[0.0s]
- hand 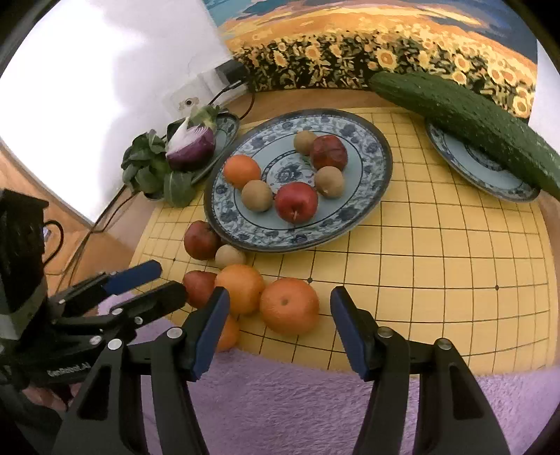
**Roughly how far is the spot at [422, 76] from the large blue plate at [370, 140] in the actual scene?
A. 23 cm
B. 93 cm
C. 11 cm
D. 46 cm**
C

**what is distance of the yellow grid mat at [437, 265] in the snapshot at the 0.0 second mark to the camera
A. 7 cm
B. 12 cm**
B

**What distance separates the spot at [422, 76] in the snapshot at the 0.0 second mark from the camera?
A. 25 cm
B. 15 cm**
B

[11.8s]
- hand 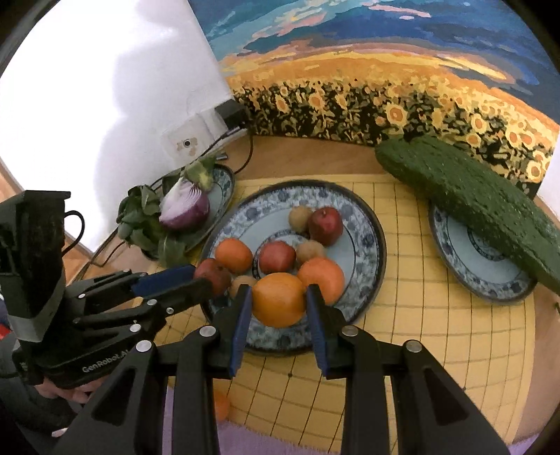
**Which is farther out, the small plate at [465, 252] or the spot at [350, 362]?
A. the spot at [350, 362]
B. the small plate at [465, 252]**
B

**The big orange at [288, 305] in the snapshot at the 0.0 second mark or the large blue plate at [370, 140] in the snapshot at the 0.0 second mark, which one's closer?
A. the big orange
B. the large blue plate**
A

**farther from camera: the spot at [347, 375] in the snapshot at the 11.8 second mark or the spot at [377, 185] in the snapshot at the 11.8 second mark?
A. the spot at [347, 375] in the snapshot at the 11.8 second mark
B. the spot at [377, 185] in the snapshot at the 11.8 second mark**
B

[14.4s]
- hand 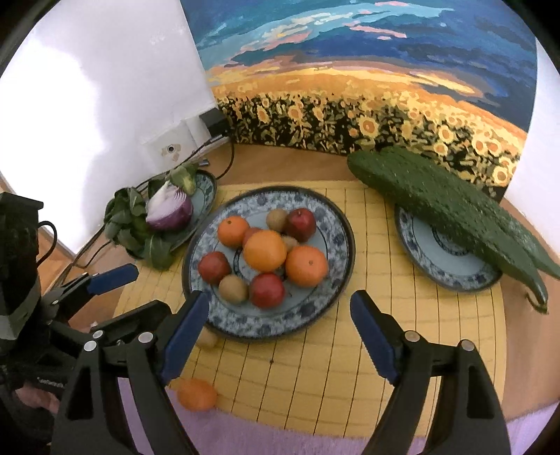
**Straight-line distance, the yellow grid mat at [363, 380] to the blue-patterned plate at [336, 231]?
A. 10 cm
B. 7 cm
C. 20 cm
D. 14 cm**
D

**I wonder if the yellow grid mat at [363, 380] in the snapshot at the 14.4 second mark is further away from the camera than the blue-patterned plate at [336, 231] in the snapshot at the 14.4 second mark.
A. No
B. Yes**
A

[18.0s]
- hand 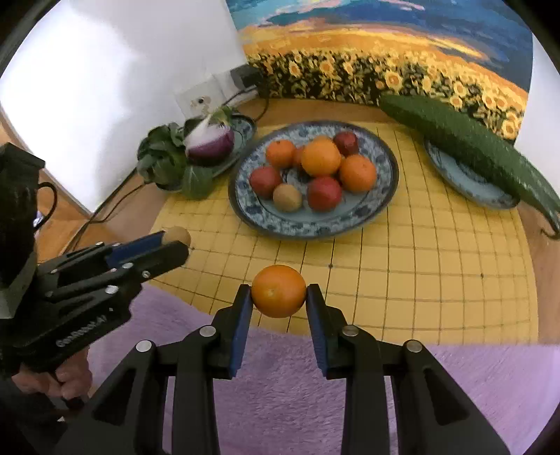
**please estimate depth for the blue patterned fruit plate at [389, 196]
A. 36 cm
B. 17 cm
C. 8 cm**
B

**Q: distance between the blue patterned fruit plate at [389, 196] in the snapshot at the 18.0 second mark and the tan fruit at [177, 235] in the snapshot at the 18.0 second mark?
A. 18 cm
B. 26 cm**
A

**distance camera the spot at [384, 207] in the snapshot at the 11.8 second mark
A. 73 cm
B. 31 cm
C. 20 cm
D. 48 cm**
C

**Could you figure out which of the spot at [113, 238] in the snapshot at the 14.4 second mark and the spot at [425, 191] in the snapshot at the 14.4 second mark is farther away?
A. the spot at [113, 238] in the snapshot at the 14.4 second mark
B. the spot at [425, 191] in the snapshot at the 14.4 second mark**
A

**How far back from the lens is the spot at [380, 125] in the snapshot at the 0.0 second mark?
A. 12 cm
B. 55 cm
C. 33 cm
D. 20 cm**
D

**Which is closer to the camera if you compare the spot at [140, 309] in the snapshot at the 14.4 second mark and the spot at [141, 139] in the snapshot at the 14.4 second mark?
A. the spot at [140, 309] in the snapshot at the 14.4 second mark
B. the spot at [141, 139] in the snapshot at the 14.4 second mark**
A

